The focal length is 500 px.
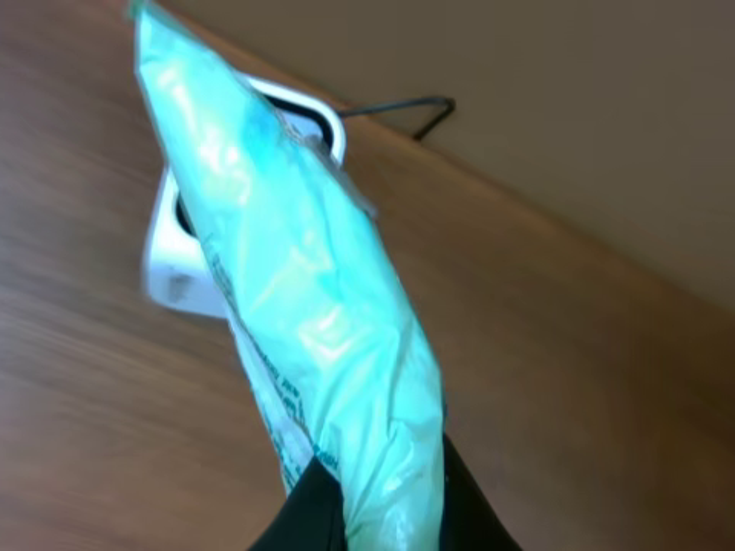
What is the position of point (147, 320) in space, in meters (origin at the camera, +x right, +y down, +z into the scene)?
(-0.130, 0.027, 0.301)

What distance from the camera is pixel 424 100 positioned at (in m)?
0.369

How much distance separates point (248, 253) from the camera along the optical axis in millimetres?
84

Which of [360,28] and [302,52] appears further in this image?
[302,52]

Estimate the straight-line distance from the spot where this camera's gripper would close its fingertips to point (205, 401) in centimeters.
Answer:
22.8

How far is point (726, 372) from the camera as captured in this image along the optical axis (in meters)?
0.453

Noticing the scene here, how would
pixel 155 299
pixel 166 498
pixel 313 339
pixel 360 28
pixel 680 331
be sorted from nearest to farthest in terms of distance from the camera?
pixel 313 339 → pixel 166 498 → pixel 155 299 → pixel 360 28 → pixel 680 331

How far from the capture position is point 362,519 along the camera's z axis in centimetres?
7.0

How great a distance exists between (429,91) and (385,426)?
0.332 metres

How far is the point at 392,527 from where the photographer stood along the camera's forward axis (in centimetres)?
6.9

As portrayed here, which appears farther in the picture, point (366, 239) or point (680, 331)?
point (680, 331)

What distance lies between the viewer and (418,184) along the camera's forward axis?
40.2 centimetres

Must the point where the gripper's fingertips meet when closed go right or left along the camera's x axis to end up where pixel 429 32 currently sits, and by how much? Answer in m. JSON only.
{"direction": "right", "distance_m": 0.036}

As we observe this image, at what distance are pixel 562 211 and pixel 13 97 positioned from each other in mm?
415

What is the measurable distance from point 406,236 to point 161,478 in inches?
8.91

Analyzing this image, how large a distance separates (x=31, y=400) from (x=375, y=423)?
26.8 centimetres

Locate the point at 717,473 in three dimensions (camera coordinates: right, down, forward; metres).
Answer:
(0.301, 0.171, 0.410)

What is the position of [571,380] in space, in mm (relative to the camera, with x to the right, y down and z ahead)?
(164, 84, 389)

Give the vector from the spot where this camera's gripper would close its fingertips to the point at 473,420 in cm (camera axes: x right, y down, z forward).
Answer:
(7.1, 6.8, 25.4)

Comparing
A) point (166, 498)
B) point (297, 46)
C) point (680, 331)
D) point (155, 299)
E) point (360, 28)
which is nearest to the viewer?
point (166, 498)

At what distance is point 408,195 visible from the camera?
0.395m

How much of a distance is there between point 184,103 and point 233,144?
0.011 m

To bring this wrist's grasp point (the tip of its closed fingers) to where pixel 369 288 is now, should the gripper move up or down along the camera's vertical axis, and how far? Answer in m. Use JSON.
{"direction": "up", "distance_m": 0.032}

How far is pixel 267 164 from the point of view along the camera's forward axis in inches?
3.37

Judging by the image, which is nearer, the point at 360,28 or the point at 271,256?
the point at 271,256

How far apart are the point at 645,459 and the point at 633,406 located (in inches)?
1.66

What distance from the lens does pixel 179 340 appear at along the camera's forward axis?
0.994 ft
